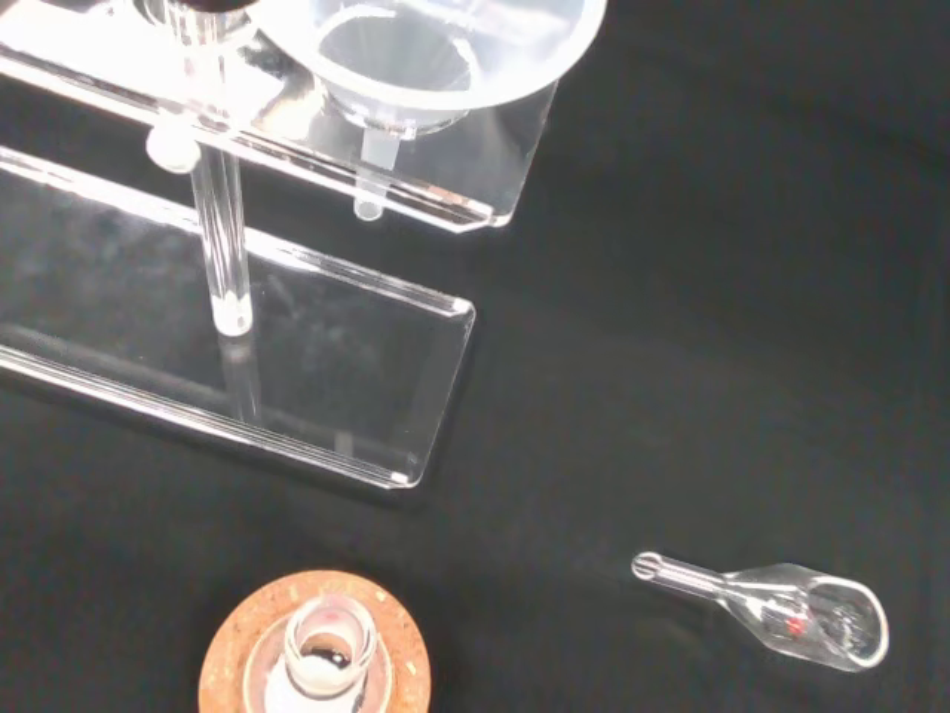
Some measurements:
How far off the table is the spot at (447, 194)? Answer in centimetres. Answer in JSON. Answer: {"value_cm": 17.4}
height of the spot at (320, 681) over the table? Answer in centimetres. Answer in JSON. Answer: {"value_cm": 8.2}
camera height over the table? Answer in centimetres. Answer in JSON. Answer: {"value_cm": 36.4}
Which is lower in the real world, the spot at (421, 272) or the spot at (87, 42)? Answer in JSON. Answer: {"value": "spot at (421, 272)"}
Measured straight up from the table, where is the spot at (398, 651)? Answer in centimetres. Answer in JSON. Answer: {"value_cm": 3.0}
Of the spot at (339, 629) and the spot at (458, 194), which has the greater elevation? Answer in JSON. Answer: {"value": "spot at (458, 194)"}
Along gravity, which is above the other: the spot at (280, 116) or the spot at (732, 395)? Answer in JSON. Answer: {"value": "spot at (280, 116)"}
